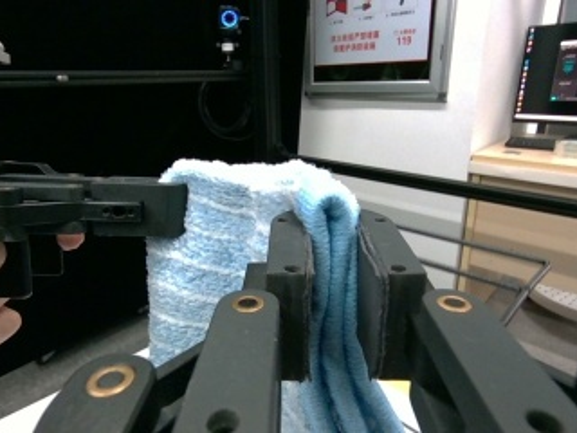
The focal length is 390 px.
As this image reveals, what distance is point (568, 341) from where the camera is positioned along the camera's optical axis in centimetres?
149.7

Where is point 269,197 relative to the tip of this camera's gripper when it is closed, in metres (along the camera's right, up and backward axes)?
(-0.017, 0.013, -0.018)

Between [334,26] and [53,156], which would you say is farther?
[334,26]

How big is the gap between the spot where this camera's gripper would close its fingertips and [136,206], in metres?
0.095

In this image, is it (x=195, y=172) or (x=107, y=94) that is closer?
(x=195, y=172)

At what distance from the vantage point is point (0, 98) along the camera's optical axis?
1.023m

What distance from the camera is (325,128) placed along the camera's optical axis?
169.8cm

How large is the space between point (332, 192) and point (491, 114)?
152.0 centimetres

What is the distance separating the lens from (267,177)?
0.143 m

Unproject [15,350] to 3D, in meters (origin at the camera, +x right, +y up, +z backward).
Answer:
(-0.916, -0.451, -1.321)

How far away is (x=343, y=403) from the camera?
9.3 cm

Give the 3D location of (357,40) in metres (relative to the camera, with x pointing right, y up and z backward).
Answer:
(0.262, 0.661, -1.463)

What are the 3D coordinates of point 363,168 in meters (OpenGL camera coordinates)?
(0.246, 0.157, -1.282)

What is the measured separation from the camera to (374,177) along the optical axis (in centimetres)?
125.6

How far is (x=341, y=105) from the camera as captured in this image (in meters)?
1.610

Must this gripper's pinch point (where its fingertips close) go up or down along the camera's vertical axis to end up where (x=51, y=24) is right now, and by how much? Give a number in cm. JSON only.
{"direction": "up", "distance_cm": 51.6}

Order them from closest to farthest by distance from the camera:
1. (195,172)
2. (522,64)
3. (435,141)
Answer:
(195,172), (435,141), (522,64)

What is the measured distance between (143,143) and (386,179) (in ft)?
2.731

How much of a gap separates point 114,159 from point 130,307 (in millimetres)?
644

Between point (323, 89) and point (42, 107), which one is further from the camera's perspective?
point (323, 89)

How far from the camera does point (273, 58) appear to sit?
143.7cm

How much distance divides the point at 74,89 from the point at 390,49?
1.043m

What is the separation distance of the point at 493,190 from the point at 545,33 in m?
0.854

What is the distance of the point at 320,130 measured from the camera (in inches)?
67.72

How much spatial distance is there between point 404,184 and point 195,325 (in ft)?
3.604

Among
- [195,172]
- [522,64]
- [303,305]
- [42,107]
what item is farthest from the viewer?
[522,64]

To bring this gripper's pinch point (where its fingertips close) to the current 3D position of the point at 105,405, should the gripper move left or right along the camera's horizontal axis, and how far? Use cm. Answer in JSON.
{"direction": "left", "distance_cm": 3.4}
